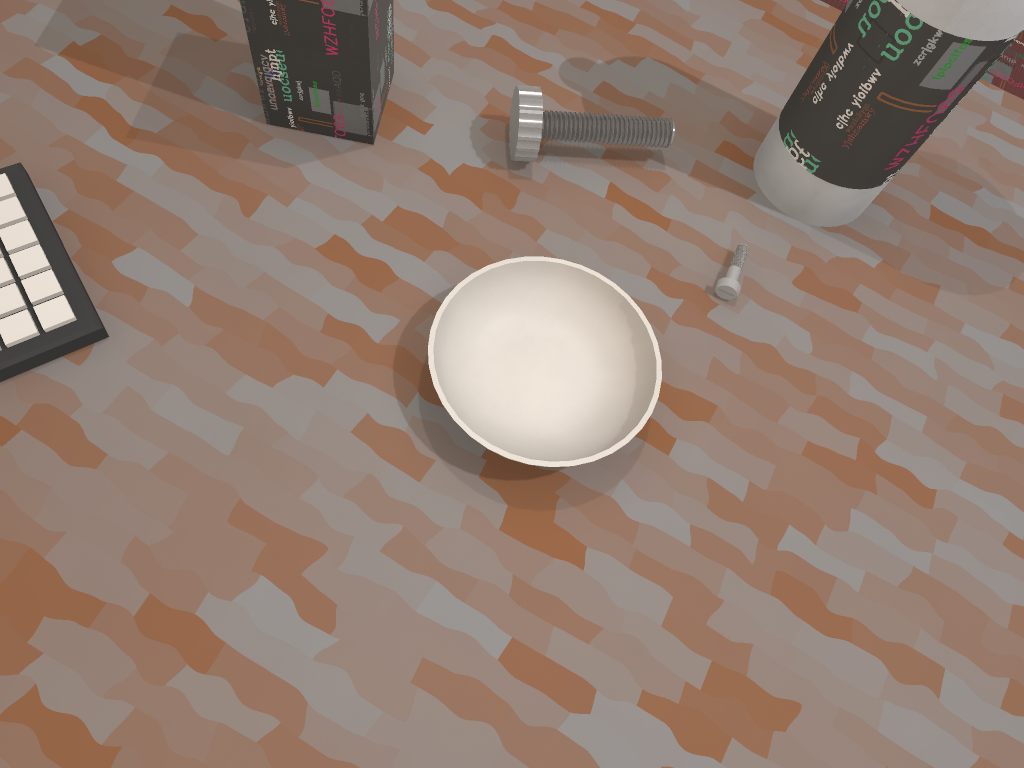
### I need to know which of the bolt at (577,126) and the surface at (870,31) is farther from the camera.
the bolt at (577,126)

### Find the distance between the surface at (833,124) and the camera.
44.9 cm

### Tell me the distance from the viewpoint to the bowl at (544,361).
43.3 cm

